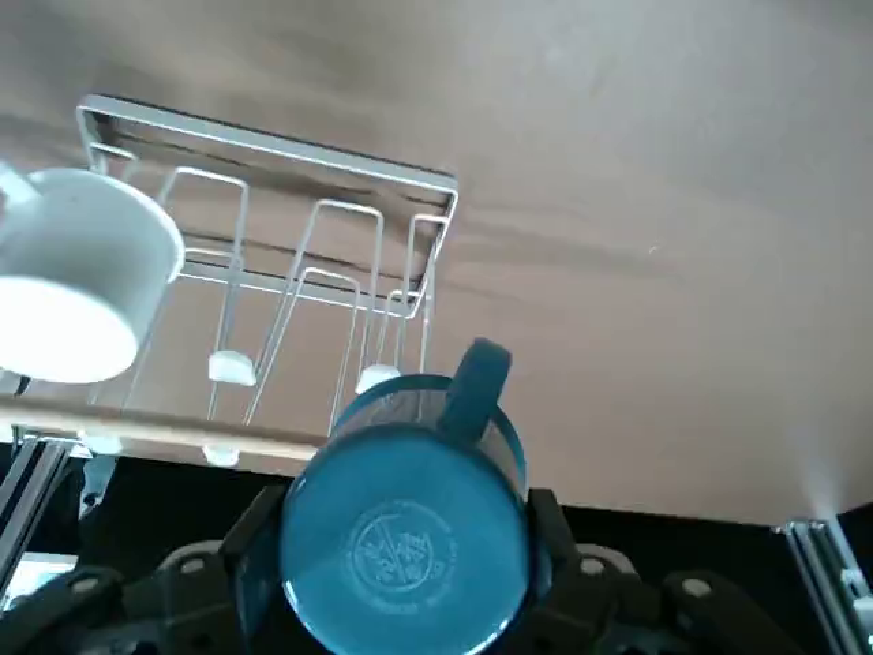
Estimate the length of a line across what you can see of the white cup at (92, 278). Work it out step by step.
True span ≈ 9.2 cm
Edge pixels: (92, 172), (92, 381)
Span in the image = 381 - 172 = 209 px
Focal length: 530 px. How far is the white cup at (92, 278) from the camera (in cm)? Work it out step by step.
Depth = focal length × true span / span in the image = 530 × 9.2 / 209 = 23.3 cm
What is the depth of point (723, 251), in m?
0.398
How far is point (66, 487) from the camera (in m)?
0.691
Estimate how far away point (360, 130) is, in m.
0.320
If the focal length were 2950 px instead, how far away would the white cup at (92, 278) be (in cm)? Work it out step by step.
Depth = focal length × true span / span in the image = 2950 × 9.2 / 209 = 129.9 cm
